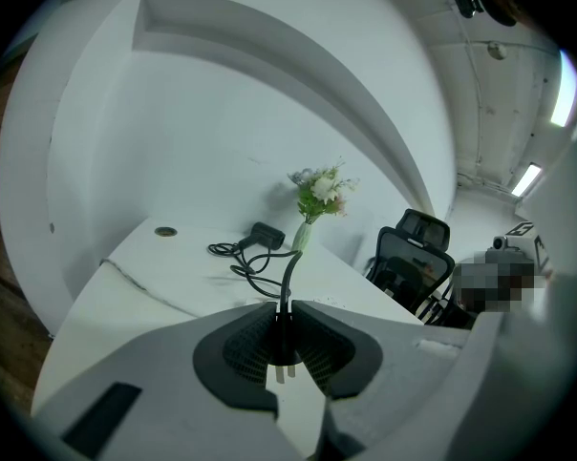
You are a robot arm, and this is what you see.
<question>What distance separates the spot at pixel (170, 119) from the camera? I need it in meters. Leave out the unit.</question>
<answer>0.307</answer>
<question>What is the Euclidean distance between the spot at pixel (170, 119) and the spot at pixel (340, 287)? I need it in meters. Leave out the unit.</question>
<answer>0.773</answer>
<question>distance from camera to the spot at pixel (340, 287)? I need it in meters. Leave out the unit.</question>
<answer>0.436</answer>
